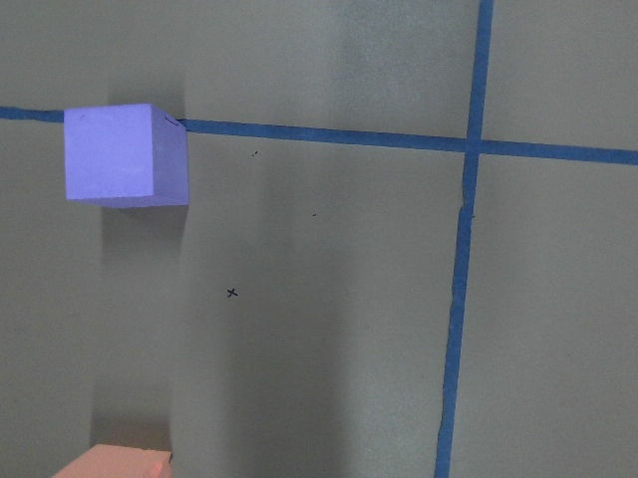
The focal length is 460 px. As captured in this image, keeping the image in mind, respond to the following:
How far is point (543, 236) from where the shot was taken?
329mm

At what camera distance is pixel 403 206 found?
338mm

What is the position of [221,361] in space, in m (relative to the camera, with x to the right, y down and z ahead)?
(-0.074, 0.094, 0.347)

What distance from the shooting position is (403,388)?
0.335m

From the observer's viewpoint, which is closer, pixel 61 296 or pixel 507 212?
pixel 507 212

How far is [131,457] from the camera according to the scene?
0.338m

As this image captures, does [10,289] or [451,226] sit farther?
[10,289]

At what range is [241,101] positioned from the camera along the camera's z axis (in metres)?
0.350

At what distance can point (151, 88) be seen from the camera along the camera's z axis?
1.171 feet

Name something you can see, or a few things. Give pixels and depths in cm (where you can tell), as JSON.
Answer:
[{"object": "purple block", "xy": [126, 153], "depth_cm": 29.4}, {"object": "orange block", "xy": [115, 464]}]

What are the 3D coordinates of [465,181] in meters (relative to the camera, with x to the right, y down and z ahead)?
(0.105, -0.040, 0.334)

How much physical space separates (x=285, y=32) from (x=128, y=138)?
0.472 feet

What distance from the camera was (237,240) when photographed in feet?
1.141

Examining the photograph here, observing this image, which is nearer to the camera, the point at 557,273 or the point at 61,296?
the point at 557,273

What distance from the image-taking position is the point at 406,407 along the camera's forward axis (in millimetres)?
334

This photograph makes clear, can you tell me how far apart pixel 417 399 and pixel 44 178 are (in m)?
0.333

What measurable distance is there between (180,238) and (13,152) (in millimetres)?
155

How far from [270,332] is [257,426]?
7.1 cm
